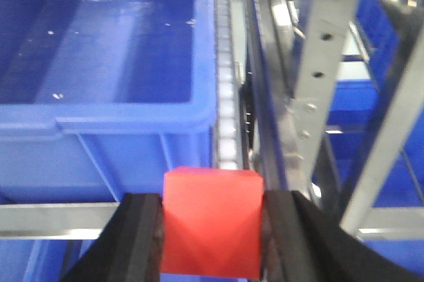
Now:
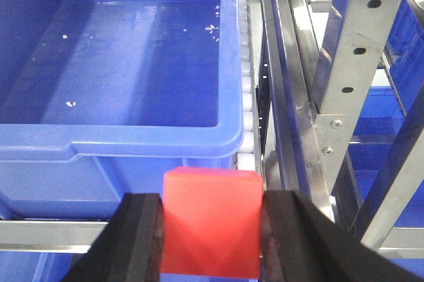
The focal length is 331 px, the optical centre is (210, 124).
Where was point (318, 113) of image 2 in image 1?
[293, 97]
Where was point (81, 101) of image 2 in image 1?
[68, 93]
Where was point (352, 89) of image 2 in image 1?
[322, 74]
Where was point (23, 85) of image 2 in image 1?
[10, 79]
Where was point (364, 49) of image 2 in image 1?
[330, 35]
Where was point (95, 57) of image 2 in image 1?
[80, 51]
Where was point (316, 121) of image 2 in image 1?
[292, 106]
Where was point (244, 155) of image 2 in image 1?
[226, 141]
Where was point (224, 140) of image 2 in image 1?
[197, 114]
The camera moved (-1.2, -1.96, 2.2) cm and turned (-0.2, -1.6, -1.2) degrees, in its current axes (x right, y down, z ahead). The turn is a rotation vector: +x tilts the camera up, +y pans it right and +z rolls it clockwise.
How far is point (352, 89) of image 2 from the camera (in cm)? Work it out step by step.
In image 1: (322, 74)
Lens distortion: small
Without the rotation = (322, 74) rotated by (0.2, 1.6, 1.2) degrees = (334, 75)
Disparity in x = 334 - 352 = -18 px
Pixels from centre = 334 - 210 = 124 px
Depth = (focal length * move right - pixels from centre * move ahead) / disparity = (331 * (-1.2) - 124 * 2.2) / (-18) = (-397.2 - 272.8) / (-18) = -670 / (-18) = 37.2 cm
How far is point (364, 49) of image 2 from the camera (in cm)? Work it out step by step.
In image 1: (330, 35)
Lens distortion: small
Without the rotation = (330, 35) rotated by (0.2, 1.6, 1.2) degrees = (343, 35)
Disparity in x = 343 - 364 = -21 px
Pixels from centre = 343 - 210 = 133 px
Depth = (focal length * move right - pixels from centre * move ahead) / disparity = (331 * (-1.2) - 133 * 2.2) / (-21) = (-397.2 - 292.6) / (-21) = -689.8 / (-21) = 32.8 cm
